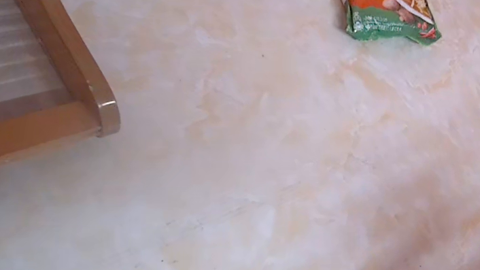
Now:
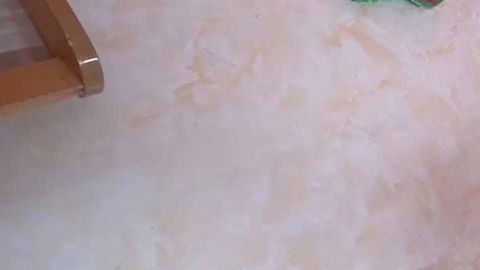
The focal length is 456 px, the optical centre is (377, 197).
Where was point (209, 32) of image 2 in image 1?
[218, 73]
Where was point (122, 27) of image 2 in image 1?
[137, 69]
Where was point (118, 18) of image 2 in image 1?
[133, 61]
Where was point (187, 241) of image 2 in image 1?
out of view
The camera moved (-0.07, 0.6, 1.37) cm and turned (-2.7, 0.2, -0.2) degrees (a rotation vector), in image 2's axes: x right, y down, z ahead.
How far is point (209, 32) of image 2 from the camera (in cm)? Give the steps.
Match in image 1: (218, 73)
Lens distortion: small, but non-square pixels can throw off triangulation
Depth by eye ≈ 33.9 cm
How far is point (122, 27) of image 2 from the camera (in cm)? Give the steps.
Match in image 1: (137, 69)
Lens distortion: small, but non-square pixels can throw off triangulation
Depth by eye ≈ 30.4 cm
